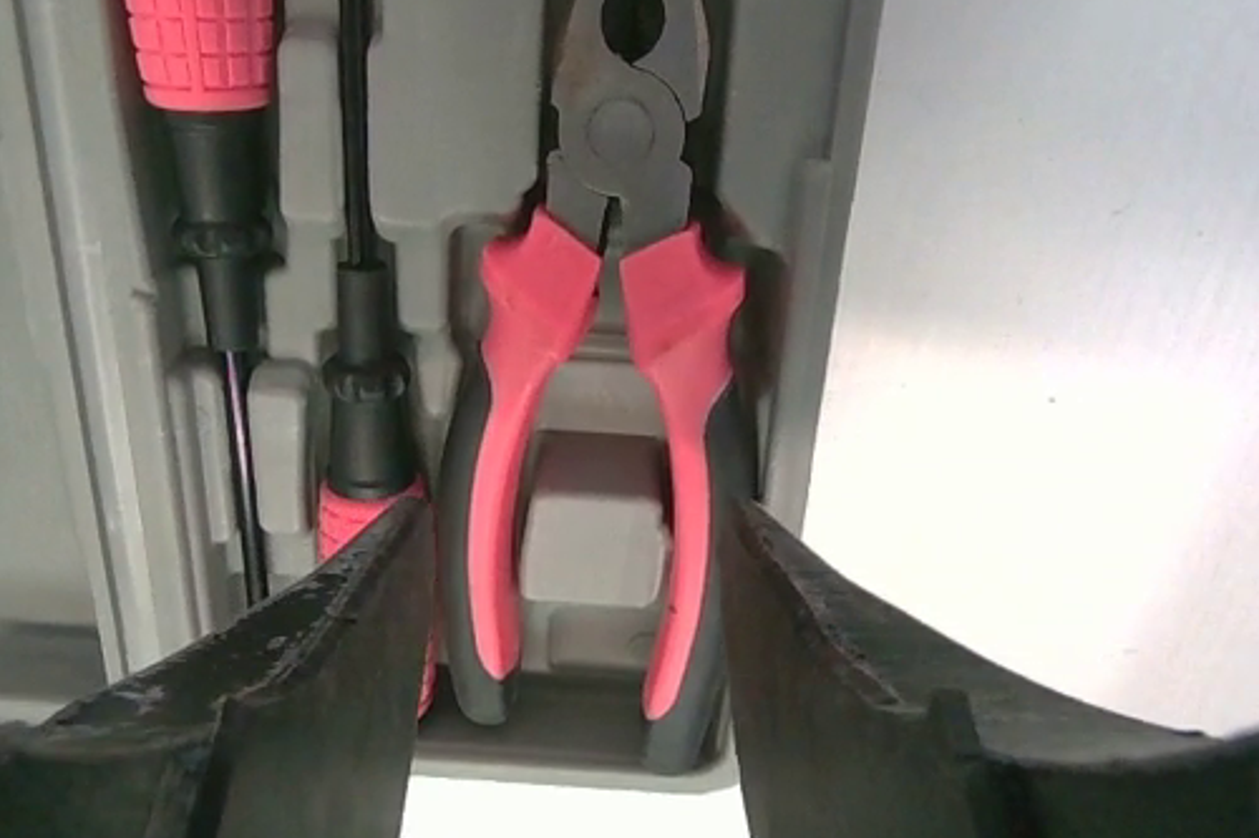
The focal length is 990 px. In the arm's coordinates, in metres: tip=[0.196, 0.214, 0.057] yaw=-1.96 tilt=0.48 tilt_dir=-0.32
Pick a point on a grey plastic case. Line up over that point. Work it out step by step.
Grey plastic case: at (1, 471)
Spot straight below the gripper: (583, 403)
Offset right in the picture ≈ -0.118 m
Offset up in the picture ≈ -0.018 m
Picture right, in the arm's axes = (cos(yaw), sin(yaw)) = (cos(-1.96), sin(-1.96)) = (-0.379, -0.925)
Picture up, in the arm's axes = (-sin(yaw), cos(yaw)) = (0.925, -0.379)
Move = offset right × picture right + offset up × picture up = -0.118 × (-0.379, -0.925) + (-0.018) × (0.925, -0.379) = (0.028, 0.116) m
Target = tip + move = (0.196, 0.214) + (0.028, 0.116) = (0.224, 0.330) m
Length of the move = √(0.028² + 0.116²) = 0.119 m
Lined up already (within 0.02 m)? 0.119 ≥ 0.02, so no
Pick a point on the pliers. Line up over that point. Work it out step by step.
Pliers: at (633, 51)
Spot straight below the gripper: (583, 403)
Offset right in the picture ≈ 0.008 m
Offset up in the picture ≈ 0.064 m
Picture right, in the arm's axes = (cos(yaw), sin(yaw)) = (cos(-1.96), sin(-1.96)) = (-0.379, -0.925)
Picture up, in the arm's axes = (-sin(yaw), cos(yaw)) = (0.925, -0.379)
Move = offset right × picture right + offset up × picture up = 0.008 × (-0.379, -0.925) + 0.064 × (0.925, -0.379) = (0.056, -0.032) m
Target = tip + move = (0.196, 0.214) + (0.056, -0.032) = (0.252, 0.182) m
Length of the move = √(0.056² + (-0.032)²) = 0.064 m
Lined up already (within 0.02 m)? 0.064 ≥ 0.02, so no
